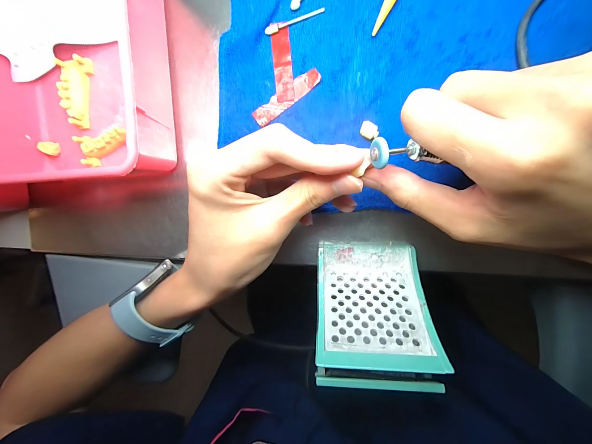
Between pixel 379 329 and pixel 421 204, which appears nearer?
pixel 421 204

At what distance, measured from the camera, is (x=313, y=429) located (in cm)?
21.1

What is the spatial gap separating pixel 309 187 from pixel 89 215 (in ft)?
0.95

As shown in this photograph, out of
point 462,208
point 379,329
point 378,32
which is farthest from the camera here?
point 378,32

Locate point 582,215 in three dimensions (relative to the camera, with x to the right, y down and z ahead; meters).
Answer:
(0.114, -0.003, 0.099)

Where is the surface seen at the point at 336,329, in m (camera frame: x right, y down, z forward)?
(0.027, 0.071, 0.165)

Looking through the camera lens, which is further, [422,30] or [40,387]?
[40,387]

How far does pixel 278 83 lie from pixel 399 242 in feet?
0.52

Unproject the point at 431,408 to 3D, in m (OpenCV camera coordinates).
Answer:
(0.119, 0.165, 0.220)

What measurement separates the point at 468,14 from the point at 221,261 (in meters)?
0.24

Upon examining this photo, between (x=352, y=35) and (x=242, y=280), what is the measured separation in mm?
196

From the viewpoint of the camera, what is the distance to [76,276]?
290 mm

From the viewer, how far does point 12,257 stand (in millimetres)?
742

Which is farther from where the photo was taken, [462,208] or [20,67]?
[20,67]

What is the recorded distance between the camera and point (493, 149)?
0.09 metres

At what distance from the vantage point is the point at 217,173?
0.418 feet

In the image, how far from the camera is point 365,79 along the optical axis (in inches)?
7.46

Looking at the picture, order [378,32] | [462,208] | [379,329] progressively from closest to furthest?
[462,208] → [379,329] → [378,32]

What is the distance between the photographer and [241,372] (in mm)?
327

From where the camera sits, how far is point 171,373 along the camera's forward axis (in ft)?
0.92

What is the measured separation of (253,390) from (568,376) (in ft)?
0.97

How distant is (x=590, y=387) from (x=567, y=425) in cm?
4.5

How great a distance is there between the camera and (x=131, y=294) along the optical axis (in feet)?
0.57
